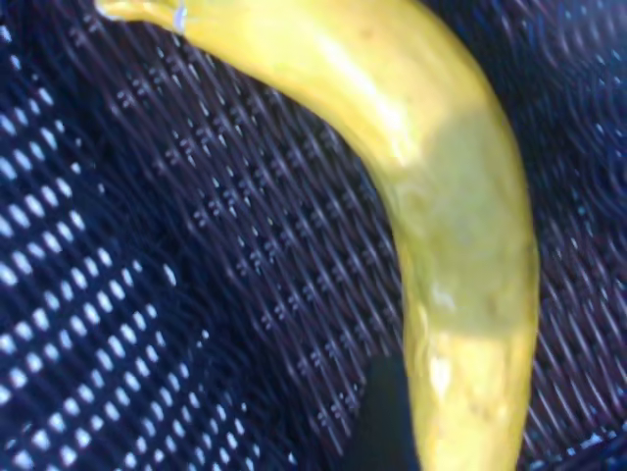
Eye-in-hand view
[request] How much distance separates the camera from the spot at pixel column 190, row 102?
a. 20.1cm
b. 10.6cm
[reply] a
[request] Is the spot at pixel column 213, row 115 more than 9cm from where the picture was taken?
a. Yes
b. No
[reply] a
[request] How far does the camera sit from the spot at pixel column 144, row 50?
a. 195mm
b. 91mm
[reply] a
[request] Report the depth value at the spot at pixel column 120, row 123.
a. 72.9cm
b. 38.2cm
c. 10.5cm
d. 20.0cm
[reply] d
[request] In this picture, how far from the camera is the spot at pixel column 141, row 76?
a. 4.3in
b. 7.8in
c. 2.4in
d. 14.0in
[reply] b
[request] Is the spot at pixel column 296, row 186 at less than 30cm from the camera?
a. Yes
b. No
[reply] a
